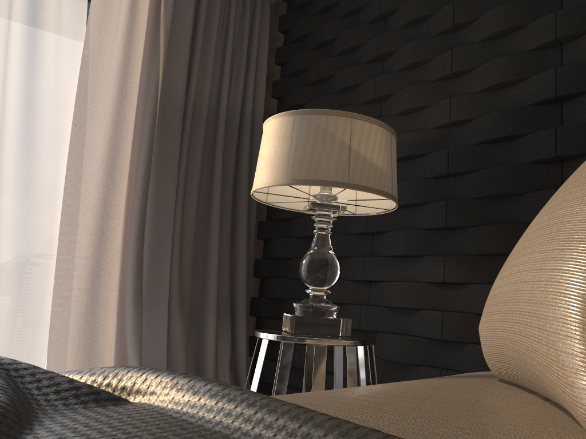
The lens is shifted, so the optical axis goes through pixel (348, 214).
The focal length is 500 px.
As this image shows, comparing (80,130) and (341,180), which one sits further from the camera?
(80,130)

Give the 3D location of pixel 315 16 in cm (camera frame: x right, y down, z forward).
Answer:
(-18, -105, 267)

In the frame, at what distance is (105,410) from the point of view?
305 millimetres

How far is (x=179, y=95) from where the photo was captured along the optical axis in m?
2.41

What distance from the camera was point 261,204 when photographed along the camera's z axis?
2.84 meters

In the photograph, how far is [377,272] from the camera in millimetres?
2028

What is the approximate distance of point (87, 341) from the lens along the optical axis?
6.64 ft

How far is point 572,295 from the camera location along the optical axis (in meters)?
0.36

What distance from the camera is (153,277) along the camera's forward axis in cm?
223

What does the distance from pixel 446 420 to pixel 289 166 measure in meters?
1.07

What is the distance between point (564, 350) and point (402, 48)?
1973mm

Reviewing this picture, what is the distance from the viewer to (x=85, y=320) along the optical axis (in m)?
2.04

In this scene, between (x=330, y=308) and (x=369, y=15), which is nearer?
(x=330, y=308)

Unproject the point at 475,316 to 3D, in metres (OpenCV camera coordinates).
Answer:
(0.43, 0.35, 1.70)

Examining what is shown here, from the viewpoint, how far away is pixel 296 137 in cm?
142

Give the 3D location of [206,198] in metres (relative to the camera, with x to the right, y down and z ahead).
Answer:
(-0.72, -0.08, 2.56)

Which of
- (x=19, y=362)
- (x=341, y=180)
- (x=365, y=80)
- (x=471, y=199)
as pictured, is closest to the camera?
(x=19, y=362)

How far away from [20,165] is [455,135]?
1673 mm

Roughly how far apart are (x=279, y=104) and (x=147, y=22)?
76cm

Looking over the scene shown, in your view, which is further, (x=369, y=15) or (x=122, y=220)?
(x=369, y=15)

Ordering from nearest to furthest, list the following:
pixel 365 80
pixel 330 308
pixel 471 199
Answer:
pixel 330 308 < pixel 471 199 < pixel 365 80

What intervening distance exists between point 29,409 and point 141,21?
2.35 meters

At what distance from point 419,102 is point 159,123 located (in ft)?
4.02
